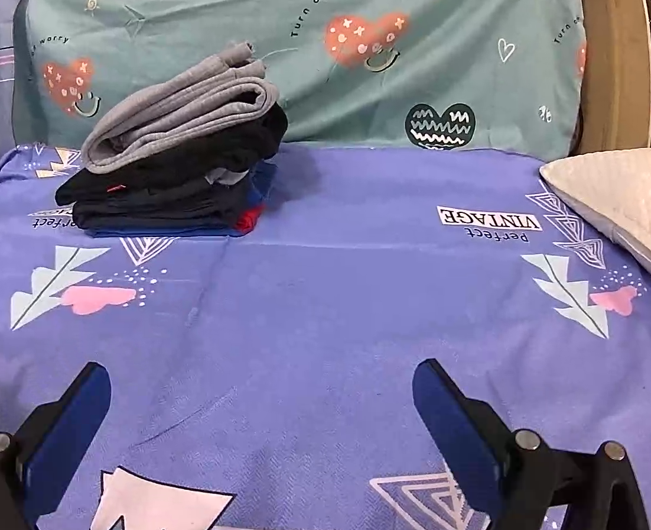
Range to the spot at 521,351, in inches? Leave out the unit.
10.9
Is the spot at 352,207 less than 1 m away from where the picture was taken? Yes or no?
yes
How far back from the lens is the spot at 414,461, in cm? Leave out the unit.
19.1
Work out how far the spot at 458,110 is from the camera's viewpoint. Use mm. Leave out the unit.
633
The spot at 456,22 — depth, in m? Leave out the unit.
0.533
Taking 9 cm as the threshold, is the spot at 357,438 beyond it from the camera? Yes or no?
yes
